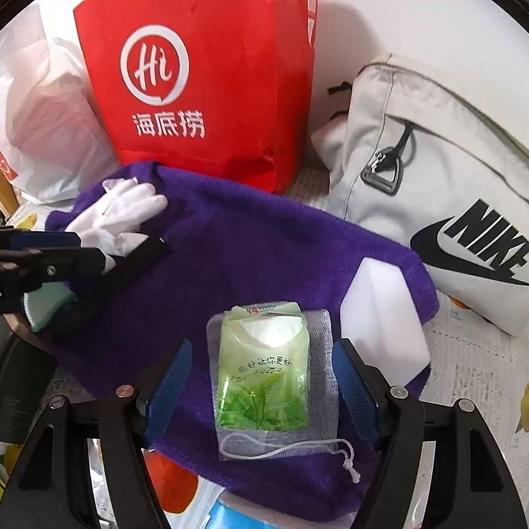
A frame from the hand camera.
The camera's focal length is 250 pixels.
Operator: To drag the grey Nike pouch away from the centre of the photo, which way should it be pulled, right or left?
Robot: Right
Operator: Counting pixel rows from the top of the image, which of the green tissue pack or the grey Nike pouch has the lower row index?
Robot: The grey Nike pouch
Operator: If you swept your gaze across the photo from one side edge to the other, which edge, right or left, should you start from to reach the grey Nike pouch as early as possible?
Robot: Right
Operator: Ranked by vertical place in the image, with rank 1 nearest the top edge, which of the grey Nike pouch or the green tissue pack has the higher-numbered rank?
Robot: The green tissue pack
